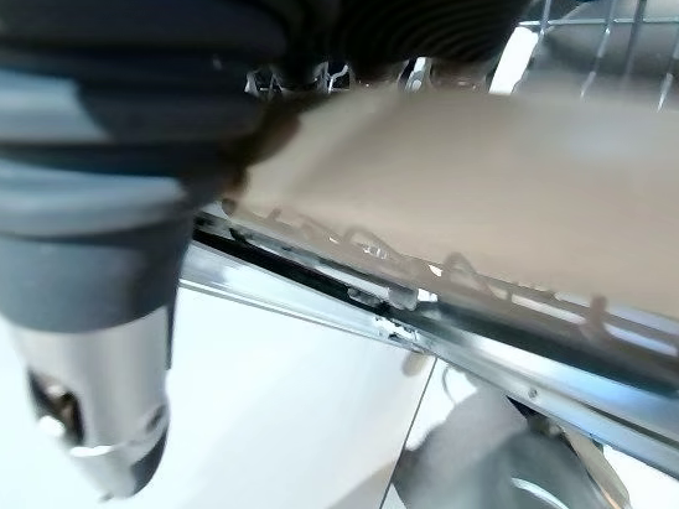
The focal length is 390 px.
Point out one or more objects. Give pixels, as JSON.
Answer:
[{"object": "beige plate", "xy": [532, 191]}]

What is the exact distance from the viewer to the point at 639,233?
0.06 m

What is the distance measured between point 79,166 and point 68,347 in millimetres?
30

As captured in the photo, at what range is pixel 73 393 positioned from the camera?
64 millimetres

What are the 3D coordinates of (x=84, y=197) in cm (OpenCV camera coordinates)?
(-3.5, -0.8, 5.1)

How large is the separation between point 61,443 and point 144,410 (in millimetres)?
15

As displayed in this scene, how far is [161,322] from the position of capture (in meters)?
0.07

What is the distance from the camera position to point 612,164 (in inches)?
2.71

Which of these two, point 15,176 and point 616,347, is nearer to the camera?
point 15,176

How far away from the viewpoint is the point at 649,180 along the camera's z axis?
0.07 m

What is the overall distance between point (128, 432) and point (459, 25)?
0.10 m

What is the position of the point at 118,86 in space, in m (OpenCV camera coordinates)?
(-0.028, -0.021, 0.048)

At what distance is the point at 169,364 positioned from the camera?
2.99 inches

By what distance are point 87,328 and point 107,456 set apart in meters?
0.03

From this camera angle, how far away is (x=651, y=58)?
18.3cm

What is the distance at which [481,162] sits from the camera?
0.07 m
